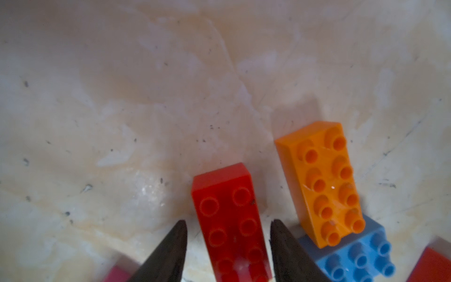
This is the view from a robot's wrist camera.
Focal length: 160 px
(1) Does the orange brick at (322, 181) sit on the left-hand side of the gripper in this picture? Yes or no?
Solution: No
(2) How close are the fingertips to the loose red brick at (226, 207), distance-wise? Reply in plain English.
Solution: The separation between the fingertips and the loose red brick at (226, 207) measures 2.5 centimetres.
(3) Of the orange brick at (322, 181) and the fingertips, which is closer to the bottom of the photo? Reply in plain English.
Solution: The fingertips are closer to the bottom edge than the orange brick at (322, 181).
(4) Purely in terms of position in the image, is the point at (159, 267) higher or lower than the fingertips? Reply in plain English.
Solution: In the image, the point at (159, 267) appears lower than the fingertips.
